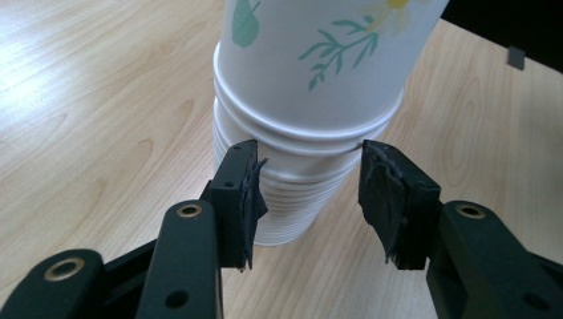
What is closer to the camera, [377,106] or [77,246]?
[377,106]

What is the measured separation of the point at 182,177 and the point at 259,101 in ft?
0.433

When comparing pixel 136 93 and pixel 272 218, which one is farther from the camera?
pixel 136 93

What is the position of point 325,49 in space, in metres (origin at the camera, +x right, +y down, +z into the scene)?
(0.011, -0.027, 0.072)

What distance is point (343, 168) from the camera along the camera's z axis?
0.115 meters

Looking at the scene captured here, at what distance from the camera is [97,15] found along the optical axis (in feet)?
0.915

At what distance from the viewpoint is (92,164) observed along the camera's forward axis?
0.196 meters

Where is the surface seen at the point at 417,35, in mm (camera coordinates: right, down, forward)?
(34, -31, 72)

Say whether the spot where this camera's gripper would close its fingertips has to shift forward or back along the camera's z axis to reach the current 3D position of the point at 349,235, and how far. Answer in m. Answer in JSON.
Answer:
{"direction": "forward", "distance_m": 0.087}

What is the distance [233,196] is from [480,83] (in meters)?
0.369

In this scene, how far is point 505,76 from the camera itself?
13.77 inches

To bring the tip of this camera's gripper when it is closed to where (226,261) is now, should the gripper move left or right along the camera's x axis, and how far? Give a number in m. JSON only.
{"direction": "left", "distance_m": 0.024}

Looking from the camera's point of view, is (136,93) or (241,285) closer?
(241,285)

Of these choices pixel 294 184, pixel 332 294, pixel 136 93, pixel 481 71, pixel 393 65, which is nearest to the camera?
pixel 393 65

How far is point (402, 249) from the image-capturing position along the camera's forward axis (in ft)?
0.259

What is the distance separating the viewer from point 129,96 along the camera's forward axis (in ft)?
0.762

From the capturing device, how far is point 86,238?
17.0 centimetres

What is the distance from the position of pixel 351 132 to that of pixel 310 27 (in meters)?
0.039

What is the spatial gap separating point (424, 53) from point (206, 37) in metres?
0.253

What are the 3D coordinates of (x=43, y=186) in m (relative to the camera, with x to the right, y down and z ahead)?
(-0.152, 0.017, 0.182)

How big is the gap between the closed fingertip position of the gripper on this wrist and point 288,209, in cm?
3.3

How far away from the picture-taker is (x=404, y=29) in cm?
6.8

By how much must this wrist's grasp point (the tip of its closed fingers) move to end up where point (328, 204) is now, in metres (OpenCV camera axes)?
(0.025, 0.025, 0.098)

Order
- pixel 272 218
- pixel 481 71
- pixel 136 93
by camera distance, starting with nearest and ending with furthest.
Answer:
pixel 272 218, pixel 136 93, pixel 481 71

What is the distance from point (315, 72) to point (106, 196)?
170 millimetres

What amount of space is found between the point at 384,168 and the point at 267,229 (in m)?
0.097

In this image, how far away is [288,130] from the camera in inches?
3.67
